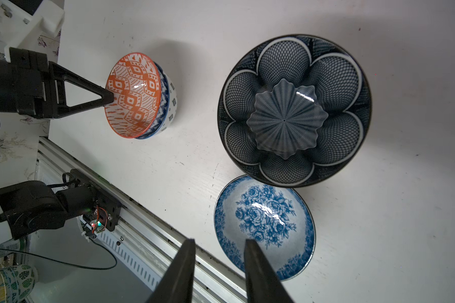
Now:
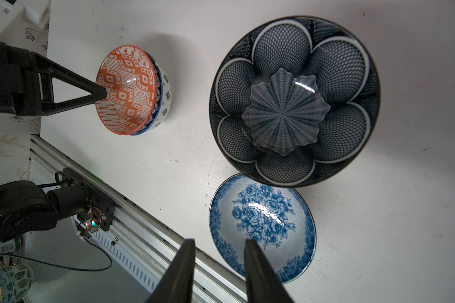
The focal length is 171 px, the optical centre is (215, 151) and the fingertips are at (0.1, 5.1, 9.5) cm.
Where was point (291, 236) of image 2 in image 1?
[292, 235]
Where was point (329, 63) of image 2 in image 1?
[326, 75]
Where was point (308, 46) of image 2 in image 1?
[307, 60]
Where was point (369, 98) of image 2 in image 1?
[362, 108]
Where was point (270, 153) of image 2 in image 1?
[272, 156]
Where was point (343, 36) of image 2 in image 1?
[339, 53]
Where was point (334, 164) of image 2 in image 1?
[332, 166]
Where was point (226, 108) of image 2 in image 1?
[232, 115]
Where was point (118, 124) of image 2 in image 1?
[125, 127]
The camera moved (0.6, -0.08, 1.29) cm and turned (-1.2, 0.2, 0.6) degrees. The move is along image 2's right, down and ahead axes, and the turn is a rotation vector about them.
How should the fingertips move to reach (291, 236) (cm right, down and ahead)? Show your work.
Same point in image 1: (292, 235)
Lens distortion: small
Corrected for the turn = (292, 235) rotated by (1.2, -0.2, -0.6) degrees = (291, 230)
Parallax in y = 230 − 236 = -6 px, too small to triangulate
Estimated depth ≈ 20.6 cm
Right of the camera ≈ 9.2 cm
Down from the camera ≈ 9.5 cm
From the fingertips = (right, down, depth) − fingertips = (9.2, 9.5, 20.6) − (0.1, 5.1, 9.5) = (9.1, 4.4, 11.1) cm
Between the fingers? no
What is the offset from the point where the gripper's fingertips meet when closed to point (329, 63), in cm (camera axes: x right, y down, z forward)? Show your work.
Same point in image 1: (326, 75)
Lens distortion: small
Corrected for the turn = (326, 75) rotated by (1.2, -0.2, -0.6) degrees = (325, 70)
Parallax in y = 70 − 63 = 7 px, too small to triangulate
Estimated depth ≈ 13.0 cm
Right of the camera ≈ 8.7 cm
Down from the camera ≈ -6.3 cm
From the fingertips = (right, down, depth) − fingertips = (8.7, -6.3, 13.0) − (0.1, 5.1, 9.5) = (8.6, -11.4, 3.5) cm
Between the fingers? no
